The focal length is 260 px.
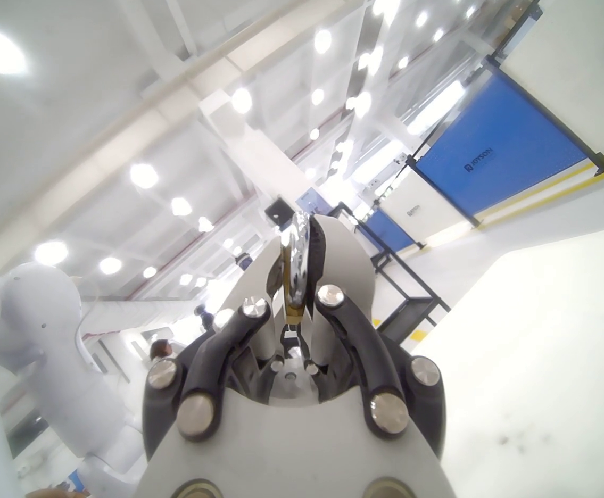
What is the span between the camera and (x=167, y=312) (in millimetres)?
5345

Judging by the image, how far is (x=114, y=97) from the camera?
2314 millimetres

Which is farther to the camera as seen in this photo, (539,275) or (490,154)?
(490,154)

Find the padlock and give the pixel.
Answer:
(295,269)

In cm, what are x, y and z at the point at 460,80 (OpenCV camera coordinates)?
(314.2, -334.9, 481.0)

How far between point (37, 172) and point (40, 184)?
0.161m

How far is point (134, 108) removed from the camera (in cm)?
244.0

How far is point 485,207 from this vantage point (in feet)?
9.258

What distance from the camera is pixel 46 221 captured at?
2299 millimetres

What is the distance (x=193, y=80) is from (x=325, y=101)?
2311 mm

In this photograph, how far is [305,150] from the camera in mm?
4657

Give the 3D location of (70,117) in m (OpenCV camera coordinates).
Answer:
(-2.118, -1.194, 2.161)

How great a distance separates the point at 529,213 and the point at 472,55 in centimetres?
443.5

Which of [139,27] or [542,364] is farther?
[139,27]

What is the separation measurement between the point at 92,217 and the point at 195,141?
5.057ft

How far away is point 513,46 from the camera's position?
1.553m

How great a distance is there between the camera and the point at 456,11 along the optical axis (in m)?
4.116

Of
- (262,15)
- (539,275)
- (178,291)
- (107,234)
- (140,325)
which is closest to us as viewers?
(539,275)
